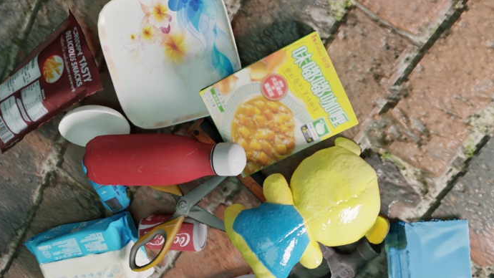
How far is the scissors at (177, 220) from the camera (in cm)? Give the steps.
Edges: (130, 267), (226, 176)
Actual span parallel to the image plane ≈ 19.3 cm
Span in pixels = √((226 - 130)² + (267 - 176)²) = 132 px
Focal length ≈ 660 px
Depth = focal length · actual span / span in pixels = 660 · 19.3 / 132 = 96.5 cm
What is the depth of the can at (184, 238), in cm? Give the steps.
Edges: (137, 231), (207, 233)
Actual span parallel to the image plane ≈ 10.7 cm
Span in pixels = √((207 - 137)² + (233 - 231)²) = 70 px
Depth = focal length · actual span / span in pixels = 660 · 10.7 / 70 = 100.9 cm
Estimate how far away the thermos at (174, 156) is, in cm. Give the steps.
Edges: (83, 159), (246, 159)
Actual span parallel to the image plane ≈ 22.6 cm
Span in pixels = 246 - 83 = 163 px
Depth = focal length · actual span / span in pixels = 660 · 22.6 / 163 = 91.5 cm
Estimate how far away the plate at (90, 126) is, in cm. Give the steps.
Edges: (59, 133), (122, 115)
Actual span parallel to the image plane ≈ 9.6 cm
Span in pixels = √((122 - 59)² + (133 - 115)²) = 66 px
Depth = focal length · actual span / span in pixels = 660 · 9.6 / 66 = 96.0 cm
